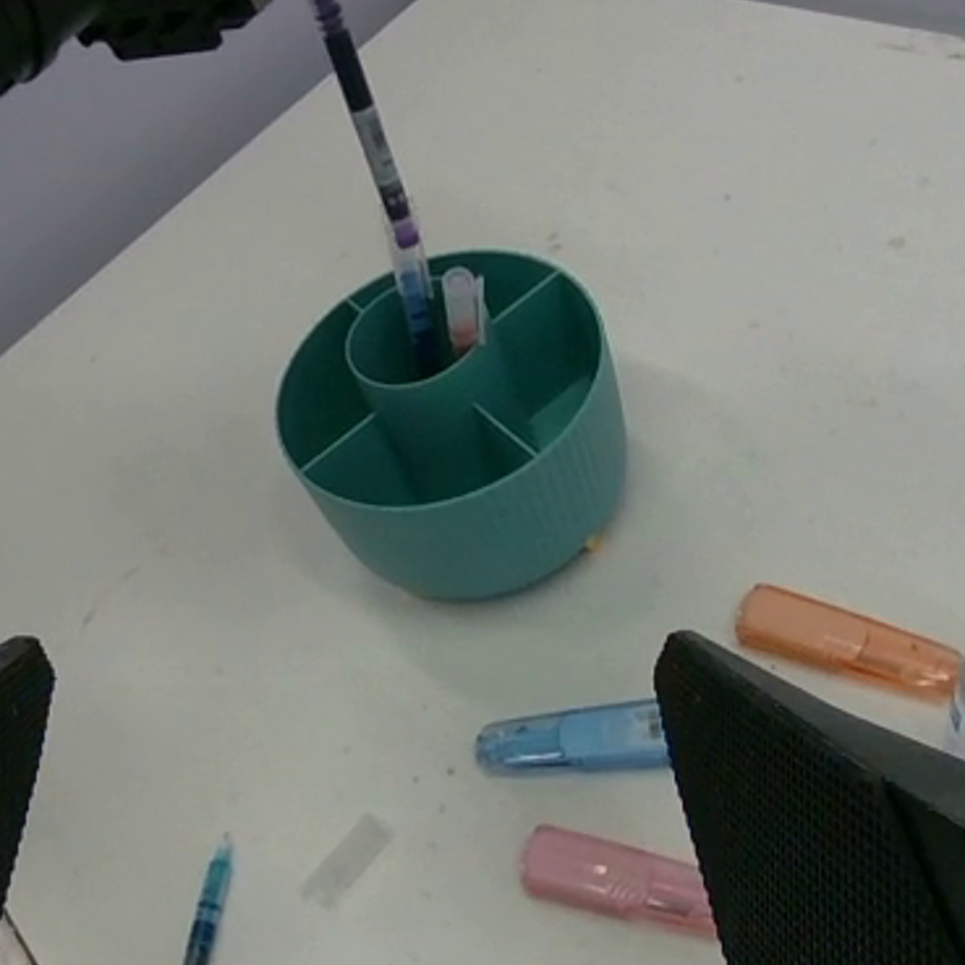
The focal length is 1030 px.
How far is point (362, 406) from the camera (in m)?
0.52
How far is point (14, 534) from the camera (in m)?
0.62
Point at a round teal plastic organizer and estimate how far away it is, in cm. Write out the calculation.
Position in the image: (461, 430)
Edge pixels: (302, 483), (615, 378)
Apparent size = √((615 - 302)² + (483 - 378)²) = 330 px
Actual size ≈ 13.7 cm
Depth = focal length × actual size / apparent size = 1030 × 13.7 / 330 = 42.8 cm
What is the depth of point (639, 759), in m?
0.40
